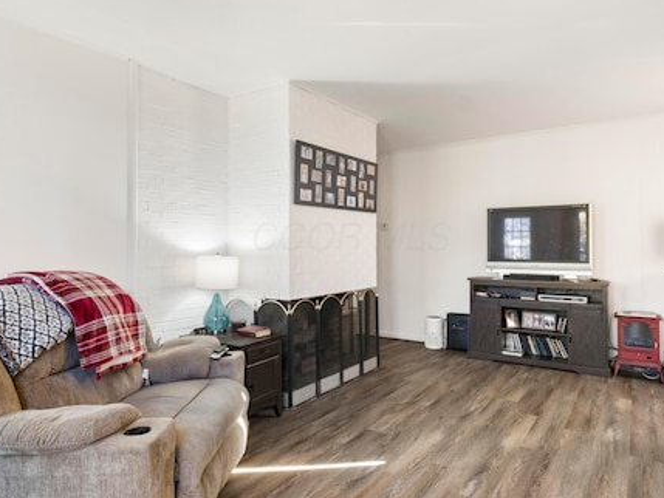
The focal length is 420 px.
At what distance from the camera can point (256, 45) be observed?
276cm

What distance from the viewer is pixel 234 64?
3.05 meters

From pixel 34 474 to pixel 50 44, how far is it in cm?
244

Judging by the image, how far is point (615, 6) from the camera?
2.20 m

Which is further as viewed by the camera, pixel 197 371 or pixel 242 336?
pixel 242 336

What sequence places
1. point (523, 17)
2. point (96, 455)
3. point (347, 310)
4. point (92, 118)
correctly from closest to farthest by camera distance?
point (96, 455)
point (523, 17)
point (92, 118)
point (347, 310)

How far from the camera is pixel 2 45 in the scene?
8.05 feet

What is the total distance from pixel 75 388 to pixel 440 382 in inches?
115

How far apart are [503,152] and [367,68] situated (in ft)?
8.44

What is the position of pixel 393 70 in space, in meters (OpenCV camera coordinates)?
(0.47, -1.35, 3.11)

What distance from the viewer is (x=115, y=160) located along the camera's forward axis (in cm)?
298

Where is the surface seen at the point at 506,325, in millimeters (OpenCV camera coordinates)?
(1909, 827, 4513)

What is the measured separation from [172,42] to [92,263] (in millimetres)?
1551

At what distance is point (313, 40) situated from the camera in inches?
106

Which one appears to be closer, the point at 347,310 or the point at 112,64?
the point at 112,64

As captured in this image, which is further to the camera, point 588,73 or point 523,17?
point 588,73

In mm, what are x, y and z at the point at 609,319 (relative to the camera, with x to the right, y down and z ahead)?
(2869, 723, 4236)

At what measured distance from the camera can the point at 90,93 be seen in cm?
284

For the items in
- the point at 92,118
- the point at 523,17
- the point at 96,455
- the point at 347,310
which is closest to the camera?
the point at 96,455

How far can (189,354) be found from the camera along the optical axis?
2.52 meters

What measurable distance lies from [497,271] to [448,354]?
1.12 m

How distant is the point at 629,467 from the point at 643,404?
1.23 metres

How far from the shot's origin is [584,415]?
306 cm
